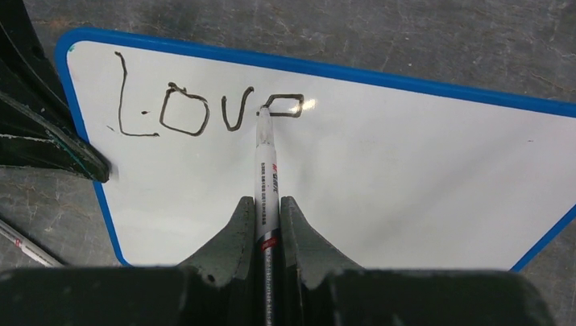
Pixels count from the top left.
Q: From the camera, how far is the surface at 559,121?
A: 17.0cm
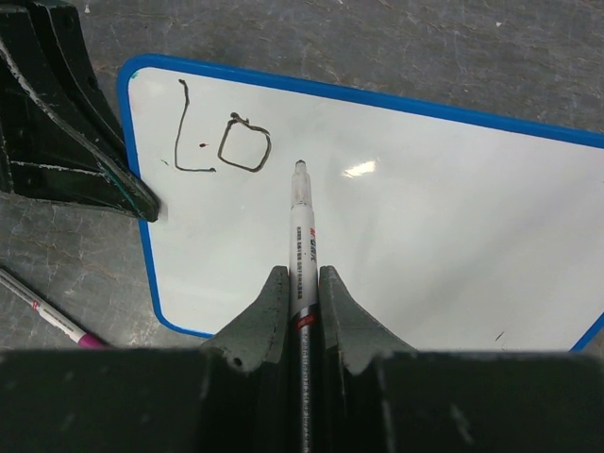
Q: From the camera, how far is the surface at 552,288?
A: 23.7cm
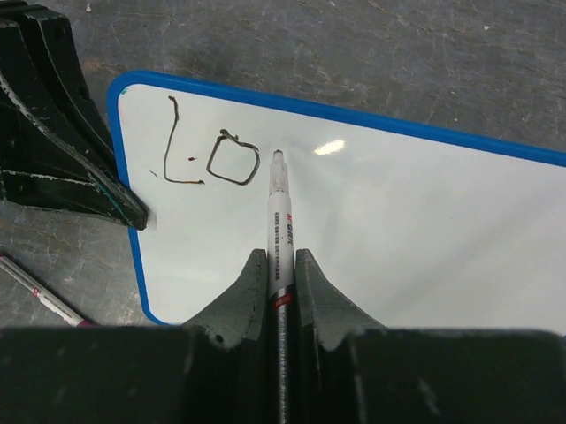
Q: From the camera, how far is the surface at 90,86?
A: 35.7cm
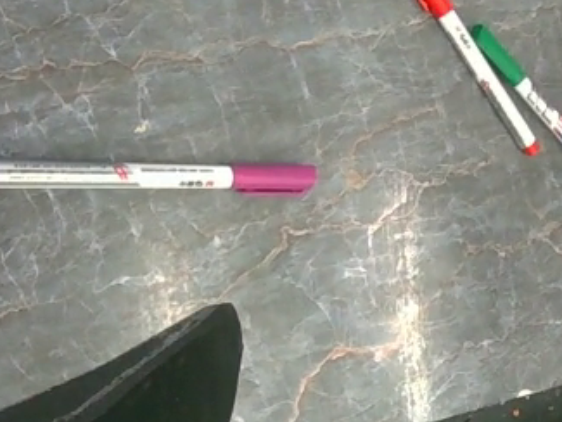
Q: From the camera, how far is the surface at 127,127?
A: 34.1cm
